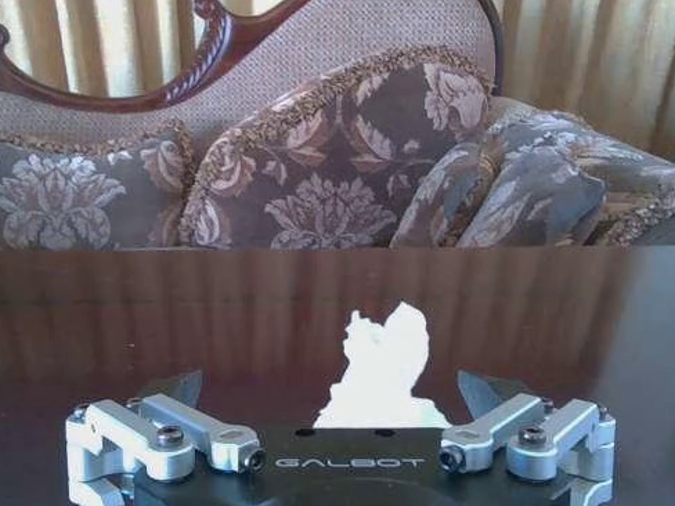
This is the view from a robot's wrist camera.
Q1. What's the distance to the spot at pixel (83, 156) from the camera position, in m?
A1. 1.283 m

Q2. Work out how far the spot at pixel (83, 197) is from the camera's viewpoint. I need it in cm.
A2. 125.6 cm

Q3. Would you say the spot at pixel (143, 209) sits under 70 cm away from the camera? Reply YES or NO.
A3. NO

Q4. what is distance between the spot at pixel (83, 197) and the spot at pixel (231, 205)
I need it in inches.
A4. 14.0 in

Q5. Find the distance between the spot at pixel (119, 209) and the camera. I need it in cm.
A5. 127.2 cm

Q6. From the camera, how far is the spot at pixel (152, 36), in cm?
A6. 188.1 cm

